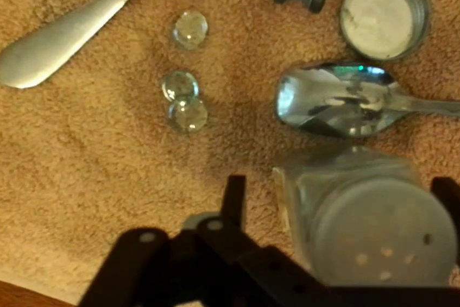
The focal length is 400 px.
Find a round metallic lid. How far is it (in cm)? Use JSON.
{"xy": [383, 242], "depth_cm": 10.7}
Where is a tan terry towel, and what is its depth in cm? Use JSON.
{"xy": [52, 164], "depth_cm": 20.2}
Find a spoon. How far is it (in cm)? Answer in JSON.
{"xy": [339, 99], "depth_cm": 20.2}
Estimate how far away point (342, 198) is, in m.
0.109
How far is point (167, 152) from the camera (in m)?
0.204
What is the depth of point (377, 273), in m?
0.107
